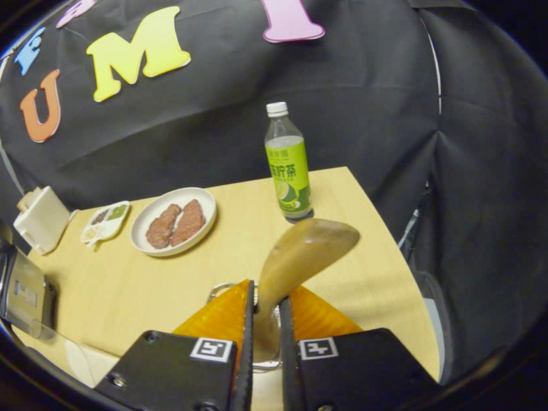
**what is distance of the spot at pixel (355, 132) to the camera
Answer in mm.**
approximately 570mm

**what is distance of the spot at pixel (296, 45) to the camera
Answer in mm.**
approximately 418mm

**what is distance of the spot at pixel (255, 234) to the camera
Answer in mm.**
approximately 365mm

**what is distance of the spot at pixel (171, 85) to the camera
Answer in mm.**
approximately 461mm

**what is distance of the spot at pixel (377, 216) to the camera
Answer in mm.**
approximately 342mm

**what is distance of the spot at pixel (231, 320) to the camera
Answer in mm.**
approximately 93mm

